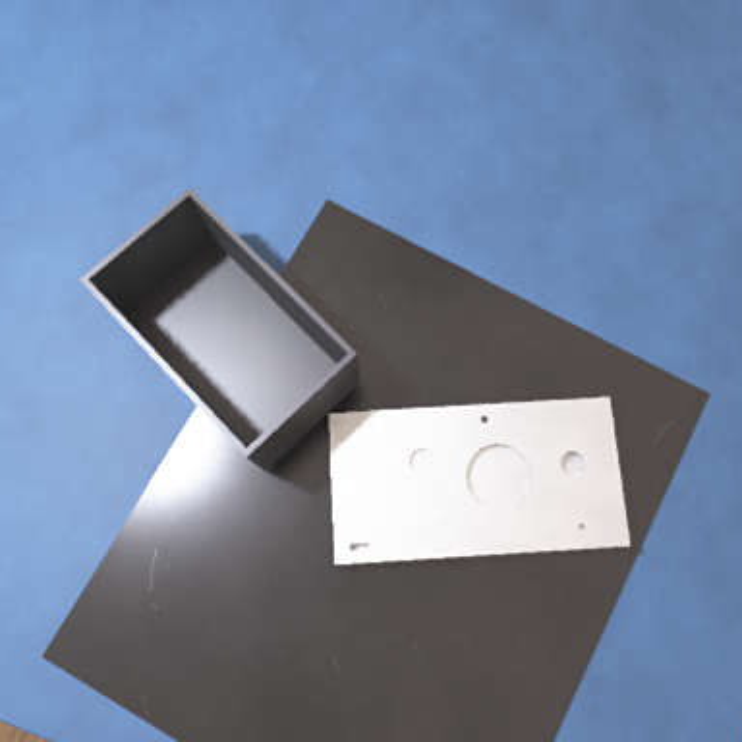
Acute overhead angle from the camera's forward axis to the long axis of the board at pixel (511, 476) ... 90°
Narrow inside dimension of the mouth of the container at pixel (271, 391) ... 0.08 m
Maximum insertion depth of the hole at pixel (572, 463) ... 0.01 m
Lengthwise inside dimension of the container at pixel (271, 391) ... 0.15 m
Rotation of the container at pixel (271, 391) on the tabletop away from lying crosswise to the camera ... 46°
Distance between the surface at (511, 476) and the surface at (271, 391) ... 0.18 m
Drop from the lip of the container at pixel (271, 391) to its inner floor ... 0.07 m
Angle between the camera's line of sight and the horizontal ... 76°
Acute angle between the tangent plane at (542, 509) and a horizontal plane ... 0°
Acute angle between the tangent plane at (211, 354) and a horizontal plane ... 0°
